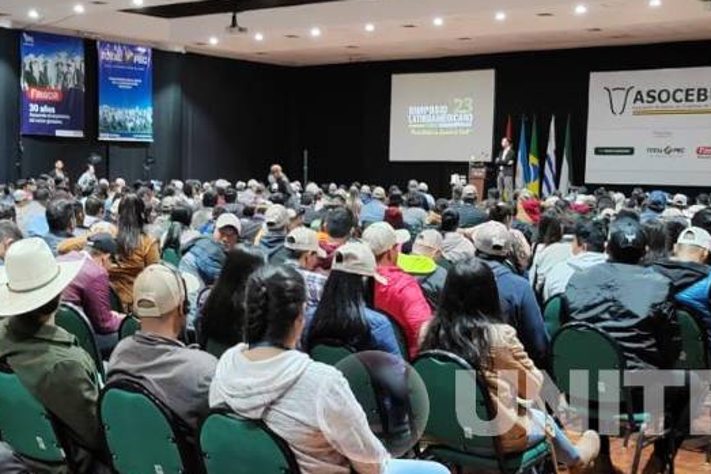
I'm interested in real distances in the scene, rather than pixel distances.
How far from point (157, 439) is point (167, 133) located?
65.6ft

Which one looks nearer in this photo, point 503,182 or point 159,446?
point 159,446

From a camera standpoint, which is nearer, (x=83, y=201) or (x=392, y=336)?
(x=392, y=336)

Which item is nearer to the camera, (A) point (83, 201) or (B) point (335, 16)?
(A) point (83, 201)

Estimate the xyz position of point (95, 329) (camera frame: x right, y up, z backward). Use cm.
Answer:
(-137, -49, -522)

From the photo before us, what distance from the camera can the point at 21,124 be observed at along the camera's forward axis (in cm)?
1940

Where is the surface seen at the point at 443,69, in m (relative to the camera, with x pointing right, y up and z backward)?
(2.04, 3.87, -23.87)

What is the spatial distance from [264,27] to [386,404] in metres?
16.3

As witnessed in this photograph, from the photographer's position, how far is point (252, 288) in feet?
9.33

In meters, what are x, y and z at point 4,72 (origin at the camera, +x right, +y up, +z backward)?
(-6.69, 3.12, -19.14)

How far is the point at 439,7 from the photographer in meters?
16.6

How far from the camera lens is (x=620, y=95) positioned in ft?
69.6

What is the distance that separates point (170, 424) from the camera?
2.95 m

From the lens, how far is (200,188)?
1424 cm

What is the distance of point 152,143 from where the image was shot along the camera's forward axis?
22.0m

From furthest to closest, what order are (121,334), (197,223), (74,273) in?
(197,223), (121,334), (74,273)

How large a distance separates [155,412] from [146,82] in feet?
64.2

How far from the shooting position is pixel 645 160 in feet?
68.3

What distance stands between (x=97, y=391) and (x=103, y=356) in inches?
76.4

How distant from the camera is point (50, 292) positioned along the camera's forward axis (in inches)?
133

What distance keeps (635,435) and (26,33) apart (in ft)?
55.5

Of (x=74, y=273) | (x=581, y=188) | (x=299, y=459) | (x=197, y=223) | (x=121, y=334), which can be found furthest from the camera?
(x=581, y=188)

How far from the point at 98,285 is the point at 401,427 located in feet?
7.34
